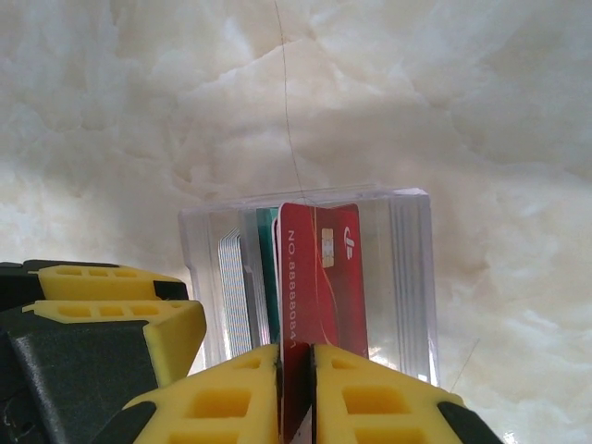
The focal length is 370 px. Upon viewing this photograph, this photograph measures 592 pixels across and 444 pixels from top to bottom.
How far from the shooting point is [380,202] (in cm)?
16.8

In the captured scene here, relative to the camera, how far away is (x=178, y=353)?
13.7 centimetres

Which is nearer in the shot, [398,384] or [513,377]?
[398,384]

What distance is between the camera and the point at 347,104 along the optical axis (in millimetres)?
167

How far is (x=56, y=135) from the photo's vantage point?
23.5 centimetres

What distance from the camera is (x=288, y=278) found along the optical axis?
0.087 m

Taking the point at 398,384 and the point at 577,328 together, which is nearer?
the point at 398,384

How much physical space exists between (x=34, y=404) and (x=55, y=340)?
23mm

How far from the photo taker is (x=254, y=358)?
0.266 feet

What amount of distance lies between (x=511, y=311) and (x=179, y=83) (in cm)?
19.7

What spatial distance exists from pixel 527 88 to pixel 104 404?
0.631 ft

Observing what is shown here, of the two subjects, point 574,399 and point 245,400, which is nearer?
point 245,400

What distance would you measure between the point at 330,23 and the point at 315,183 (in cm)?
7.3

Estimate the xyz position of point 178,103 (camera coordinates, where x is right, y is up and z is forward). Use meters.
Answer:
(-0.065, 0.068, 0.199)

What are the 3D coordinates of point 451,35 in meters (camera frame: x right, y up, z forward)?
(0.064, 0.079, 0.149)

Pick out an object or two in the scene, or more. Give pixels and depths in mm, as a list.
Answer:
- red card (324,278): 109 mm

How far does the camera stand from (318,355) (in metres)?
0.082

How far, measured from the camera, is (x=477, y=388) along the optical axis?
6.40 inches
